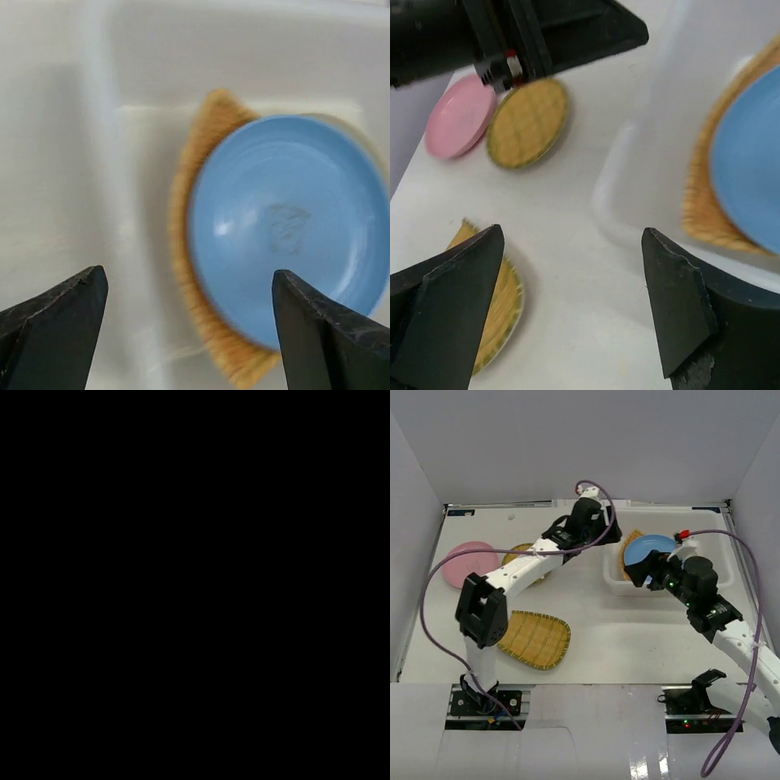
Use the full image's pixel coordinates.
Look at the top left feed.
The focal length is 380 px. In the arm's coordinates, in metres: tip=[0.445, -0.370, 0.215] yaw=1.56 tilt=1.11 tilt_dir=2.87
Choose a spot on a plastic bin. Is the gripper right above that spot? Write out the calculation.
Plastic bin: pixel (107, 193)
Going straight down, the gripper lands at: (129, 283)
Offset right in the picture ≈ -0.015 m
Offset up in the picture ≈ 0.053 m
Picture right, in the arm's axes = (cos(yaw), sin(yaw)) = (cos(1.56), sin(1.56)) = (0.011, 1.000)
Picture up, in the arm's axes = (-sin(yaw), cos(yaw)) = (-1.000, 0.011)
Move = offset right × picture right + offset up × picture up = -0.015 × (0.011, 1.000) + 0.053 × (-1.000, 0.011) = (-0.053, -0.014) m
New position = tip + move = (0.445, -0.370) + (-0.053, -0.014) = (0.392, -0.384) m
Distance to move = √((-0.053)² + (-0.014)²) = 0.055 m
Lined up (within 0.02 m)? 0.055 ≥ 0.02, so no
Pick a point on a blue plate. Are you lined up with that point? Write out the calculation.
Blue plate: pixel (290, 226)
Going straight down, the gripper lands at: (129, 283)
Offset right in the picture ≈ 0.138 m
Offset up in the picture ≈ 0.048 m
Picture right, in the arm's axes = (cos(yaw), sin(yaw)) = (cos(1.56), sin(1.56)) = (0.011, 1.000)
Picture up, in the arm's axes = (-sin(yaw), cos(yaw)) = (-1.000, 0.011)
Move = offset right × picture right + offset up × picture up = 0.138 × (0.011, 1.000) + 0.048 × (-1.000, 0.011) = (-0.046, 0.139) m
New position = tip + move = (0.445, -0.370) + (-0.046, 0.139) = (0.399, -0.231) m
Distance to move = √((-0.046)² + 0.139²) = 0.146 m
Lined up (within 0.02 m)? 0.146 ≥ 0.02, so no
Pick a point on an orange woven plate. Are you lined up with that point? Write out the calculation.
Orange woven plate: pixel (189, 289)
Going straight down, the gripper lands at: (129, 283)
Offset right in the picture ≈ 0.051 m
Offset up in the picture ≈ -0.002 m
Picture right, in the arm's axes = (cos(yaw), sin(yaw)) = (cos(1.56), sin(1.56)) = (0.011, 1.000)
Picture up, in the arm's axes = (-sin(yaw), cos(yaw)) = (-1.000, 0.011)
Move = offset right × picture right + offset up × picture up = 0.051 × (0.011, 1.000) + (-0.002) × (-1.000, 0.011) = (0.003, 0.051) m
New position = tip + move = (0.445, -0.370) + (0.003, 0.051) = (0.448, -0.319) m
Distance to move = √(0.003² + 0.051²) = 0.051 m
Lined up (within 0.02 m)? 0.051 ≥ 0.02, so no
